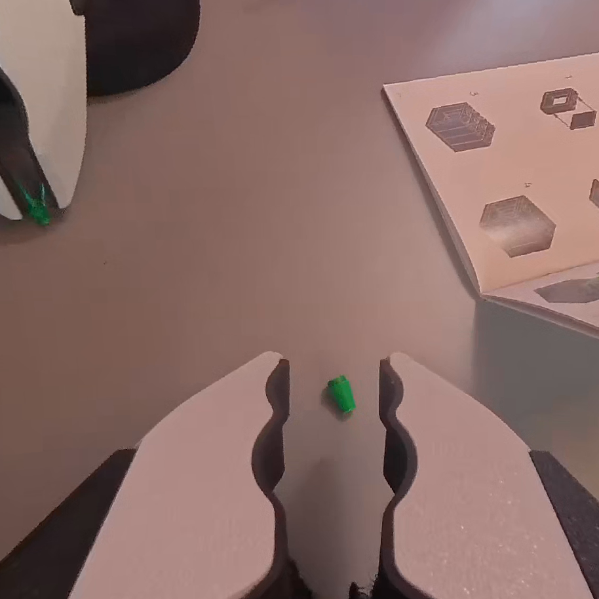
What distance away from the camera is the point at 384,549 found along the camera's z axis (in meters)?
0.071

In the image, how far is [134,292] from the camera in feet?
0.605

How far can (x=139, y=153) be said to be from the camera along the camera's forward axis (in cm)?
21.2

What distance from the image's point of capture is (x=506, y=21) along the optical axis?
0.264 meters

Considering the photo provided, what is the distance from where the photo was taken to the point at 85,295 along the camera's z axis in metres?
0.182

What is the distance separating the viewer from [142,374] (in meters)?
0.171

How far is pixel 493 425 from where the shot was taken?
9.6 centimetres
